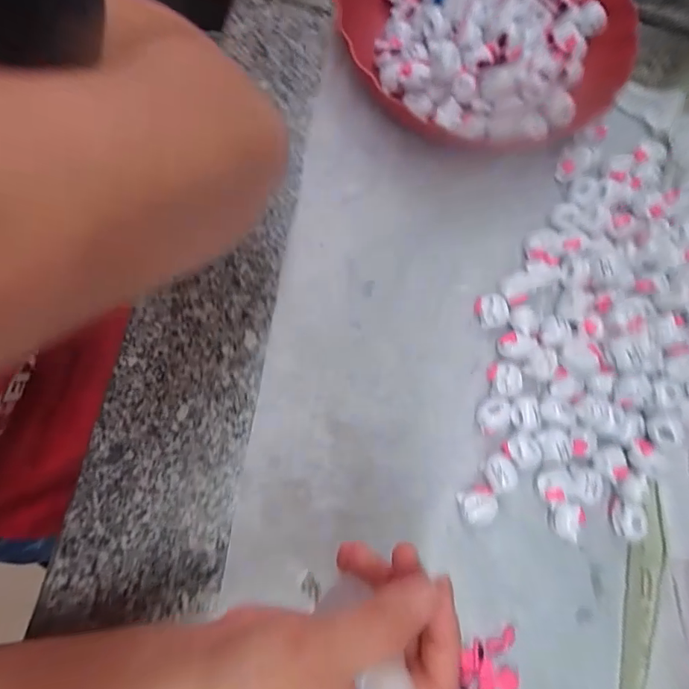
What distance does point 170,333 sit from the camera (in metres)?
0.308

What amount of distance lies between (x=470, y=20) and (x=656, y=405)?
328mm

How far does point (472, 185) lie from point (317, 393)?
0.681 feet

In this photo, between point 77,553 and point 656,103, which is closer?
point 77,553

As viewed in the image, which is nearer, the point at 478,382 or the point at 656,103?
the point at 478,382

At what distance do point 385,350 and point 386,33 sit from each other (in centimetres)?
26.6

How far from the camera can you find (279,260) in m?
0.322

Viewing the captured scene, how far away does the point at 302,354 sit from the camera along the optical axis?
0.318 m

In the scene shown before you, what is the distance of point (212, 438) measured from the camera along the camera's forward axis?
0.996 ft

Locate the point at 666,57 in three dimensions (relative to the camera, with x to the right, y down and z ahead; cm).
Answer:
(31.4, -28.2, 39.6)

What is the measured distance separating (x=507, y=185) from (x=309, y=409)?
24.0 cm

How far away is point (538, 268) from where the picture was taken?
0.332 m

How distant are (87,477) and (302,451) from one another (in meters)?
0.146

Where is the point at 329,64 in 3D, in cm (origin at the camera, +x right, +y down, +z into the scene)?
(-1.3, -24.5, 34.7)

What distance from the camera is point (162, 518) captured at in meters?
0.294

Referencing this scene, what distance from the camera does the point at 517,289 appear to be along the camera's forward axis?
331mm

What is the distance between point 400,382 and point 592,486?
152 mm

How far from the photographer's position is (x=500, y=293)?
327 millimetres

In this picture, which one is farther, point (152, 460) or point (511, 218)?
point (511, 218)

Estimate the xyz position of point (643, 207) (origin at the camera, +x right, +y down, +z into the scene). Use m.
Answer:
(0.236, -0.110, 0.330)

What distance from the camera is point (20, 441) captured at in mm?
300
